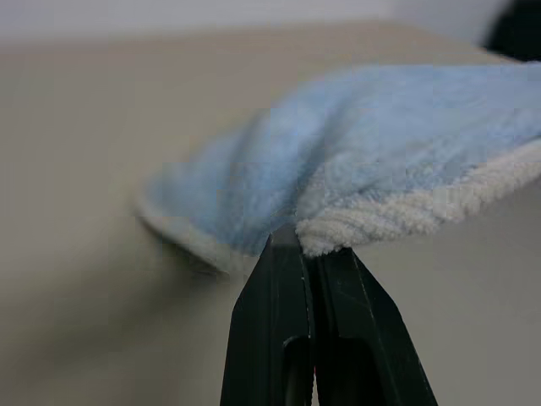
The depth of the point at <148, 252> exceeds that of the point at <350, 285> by 11 cm.
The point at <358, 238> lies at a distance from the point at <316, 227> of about 1 cm.
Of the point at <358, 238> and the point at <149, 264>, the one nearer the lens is the point at <358, 238>.
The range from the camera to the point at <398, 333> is 6 cm.
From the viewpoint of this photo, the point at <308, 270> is 7 cm away.
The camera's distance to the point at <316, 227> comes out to 8 cm.
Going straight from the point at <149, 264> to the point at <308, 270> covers 13 cm.
